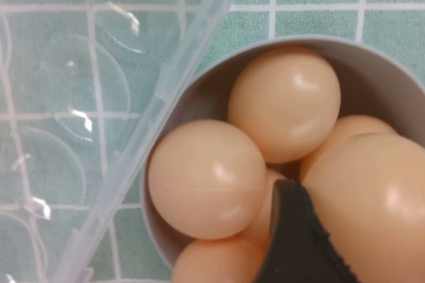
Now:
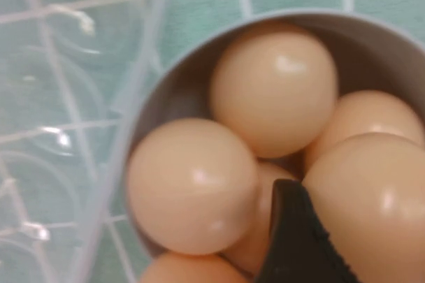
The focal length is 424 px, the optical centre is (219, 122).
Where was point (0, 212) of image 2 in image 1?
[8, 186]
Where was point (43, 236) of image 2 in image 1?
[47, 215]
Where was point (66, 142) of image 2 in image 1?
[89, 128]
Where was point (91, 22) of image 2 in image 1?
[137, 23]
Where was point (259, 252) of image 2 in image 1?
[260, 245]
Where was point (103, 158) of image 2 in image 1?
[118, 148]
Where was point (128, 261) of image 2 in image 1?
[120, 251]
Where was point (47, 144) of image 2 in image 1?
[71, 127]
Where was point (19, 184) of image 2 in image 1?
[33, 162]
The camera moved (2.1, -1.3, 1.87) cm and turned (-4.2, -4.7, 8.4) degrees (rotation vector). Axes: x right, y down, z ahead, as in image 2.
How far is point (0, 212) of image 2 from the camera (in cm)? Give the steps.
In image 1: (8, 186)
Lens distortion: small
Corrected for the turn = (8, 186) rotated by (4.2, 4.7, -8.4) degrees = (60, 179)
Disparity in x = 60 − 0 = 60 px
Pixels from centre = 60 − 219 = -159 px
Depth = (focal length × move right − pixels from centre × move ahead) / disparity = (424 × 2.1 − (-159) × 1.87) / 60 = (890.4 − (-297.33)) / 60 = 1187.73 / 60 = 19.8 cm
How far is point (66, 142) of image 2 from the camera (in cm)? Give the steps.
In image 1: (89, 128)
Lens distortion: small
Corrected for the turn = (89, 128) rotated by (4.2, 4.7, -8.4) degrees = (126, 113)
Disparity in x = 126 − 66 = 60 px
Pixels from centre = 126 − 219 = -93 px
Depth = (focal length × move right − pixels from centre × move ahead) / disparity = (424 × 2.1 − (-93) × 1.87) / 60 = (890.4 − (-173.91)) / 60 = 1064.31 / 60 = 17.7 cm
